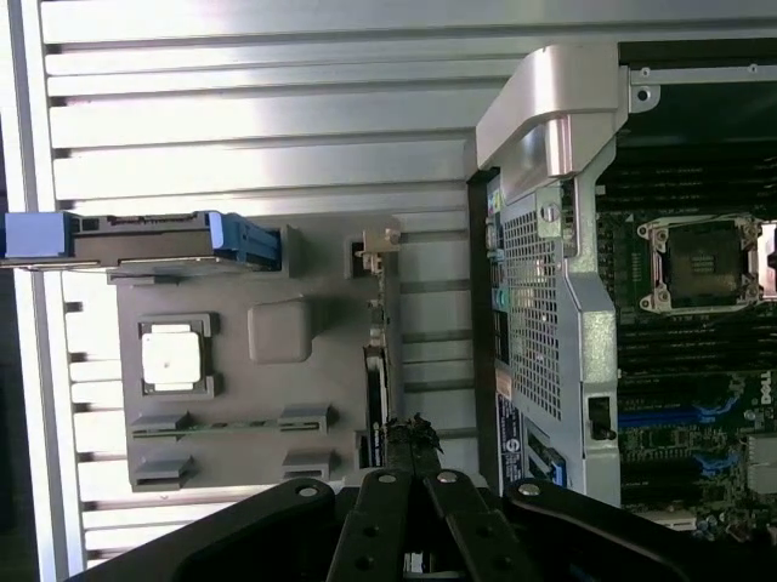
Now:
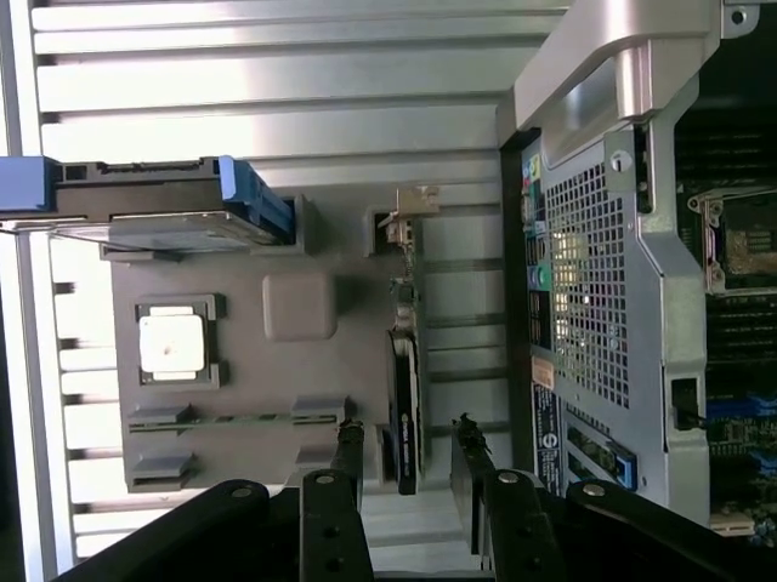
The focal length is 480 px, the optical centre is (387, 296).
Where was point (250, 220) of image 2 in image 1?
[237, 259]
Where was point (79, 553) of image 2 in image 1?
[88, 547]
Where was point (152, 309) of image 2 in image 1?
[153, 327]
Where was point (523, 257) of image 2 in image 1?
[488, 280]
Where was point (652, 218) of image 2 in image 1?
[578, 260]
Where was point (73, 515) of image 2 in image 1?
[82, 512]
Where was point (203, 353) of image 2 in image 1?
[199, 366]
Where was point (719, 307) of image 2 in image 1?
[666, 324]
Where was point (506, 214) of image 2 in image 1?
[473, 241]
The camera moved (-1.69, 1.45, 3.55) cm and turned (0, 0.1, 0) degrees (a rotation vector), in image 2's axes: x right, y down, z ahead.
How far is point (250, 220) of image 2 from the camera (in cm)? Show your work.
In image 1: (237, 259)
Lens distortion: small
Without the rotation = (237, 259) rotated by (0, -0.1, 0) degrees = (236, 259)
Parallax in y = 259 − 220 = 39 px
Pixels from centre = 259 − 296 = -37 px
Depth = (focal length × move down − pixels from centre × move ahead) / parallax = (480 × 1.45 − (-37) × 3.55) / 39 = (696 − (-131.35)) / 39 = 827.35 / 39 = 21.2 cm
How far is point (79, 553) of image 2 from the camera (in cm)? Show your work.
In image 1: (88, 547)
Lens distortion: small
Without the rotation = (88, 547) rotated by (0, -0.1, 0) degrees = (87, 547)
Parallax in x = 87 − 79 = 8 px, too small to triangulate
Depth ≈ 34.7 cm
